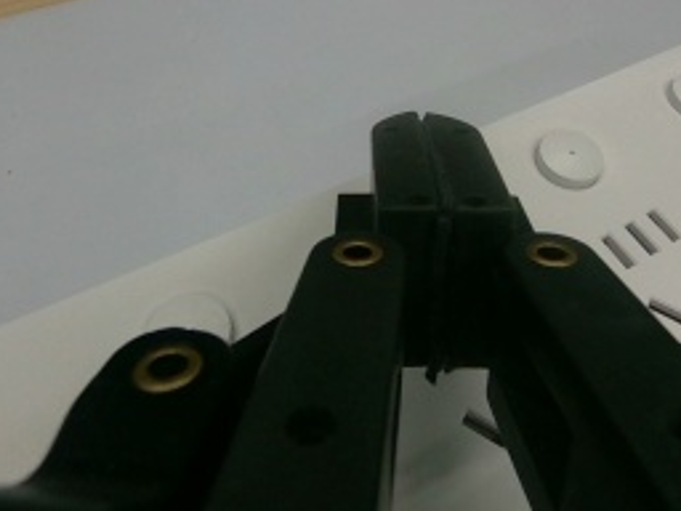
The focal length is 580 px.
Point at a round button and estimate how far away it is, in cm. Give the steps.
Pixel: (570, 158)
Opposite edges: (536, 159), (602, 159)
Size in the image = 602 − 536 = 66 px
Real size ≈ 1.5 cm
Depth = focal length × real size ÷ size in the image = 580 × 1.5 ÷ 66 = 13.2 cm
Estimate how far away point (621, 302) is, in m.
0.065
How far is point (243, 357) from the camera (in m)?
0.066
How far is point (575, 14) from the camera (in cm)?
21.1
